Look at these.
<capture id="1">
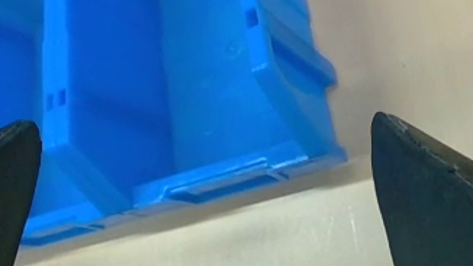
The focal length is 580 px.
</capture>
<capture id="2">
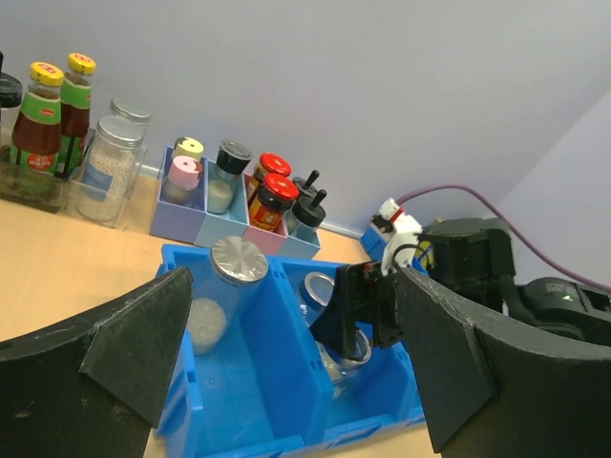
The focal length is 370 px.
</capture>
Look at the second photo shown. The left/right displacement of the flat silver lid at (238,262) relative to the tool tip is 7.0cm to the left.
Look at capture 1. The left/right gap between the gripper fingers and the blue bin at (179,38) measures 3.0cm to the left.
